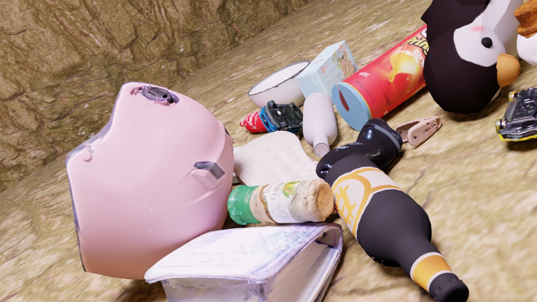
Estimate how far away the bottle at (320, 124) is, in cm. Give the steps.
Edge pixels: (320, 92), (320, 157)
Real size across the line of sight ≈ 10.1 cm
Size in pixels = 157 - 92 = 65 px
Focal length ≈ 440 px
Distance = focal length * real size / size in pixels = 440 * 10.1 / 65 = 68.4 cm
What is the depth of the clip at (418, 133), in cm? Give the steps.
Edge pixels: (402, 140), (440, 118)
Real size across the line of sight ≈ 5.4 cm
Size in pixels = sqrt((440 - 402)^2 + (140 - 118)^2) = 44 px
Distance = focal length * real size / size in pixels = 440 * 5.4 / 44 = 54.0 cm
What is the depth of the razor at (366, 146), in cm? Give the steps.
Edge pixels: (320, 177), (387, 124)
Real size across the line of sight ≈ 9.8 cm
Size in pixels = sqrt((387 - 320)^2 + (177 - 124)^2) = 85 px
Distance = focal length * real size / size in pixels = 440 * 9.8 / 85 = 50.7 cm
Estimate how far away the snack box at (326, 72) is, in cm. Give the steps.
Edge pixels: (350, 49), (304, 96)
Real size across the line of sight ≈ 13.2 cm
Size in pixels = sqrt((350 - 304)^2 + (96 - 49)^2) = 66 px
Distance = focal length * real size / size in pixels = 440 * 13.2 / 66 = 88.0 cm
